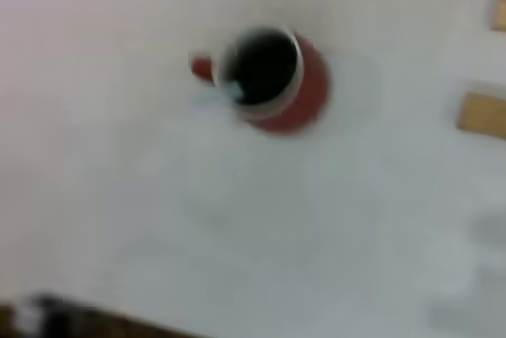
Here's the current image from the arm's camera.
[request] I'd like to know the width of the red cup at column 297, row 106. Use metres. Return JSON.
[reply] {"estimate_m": 0.108}
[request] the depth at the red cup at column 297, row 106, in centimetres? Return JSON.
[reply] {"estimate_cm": 53.3}
